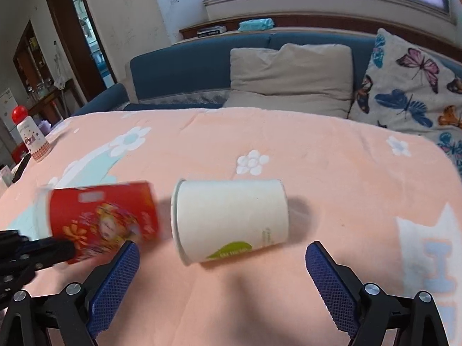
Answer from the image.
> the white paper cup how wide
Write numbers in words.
Six centimetres
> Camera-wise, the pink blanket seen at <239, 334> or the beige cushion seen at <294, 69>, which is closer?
The pink blanket
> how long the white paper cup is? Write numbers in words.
Eight centimetres
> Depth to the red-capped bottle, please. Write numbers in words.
Forty-seven centimetres
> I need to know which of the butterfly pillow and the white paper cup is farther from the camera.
The butterfly pillow
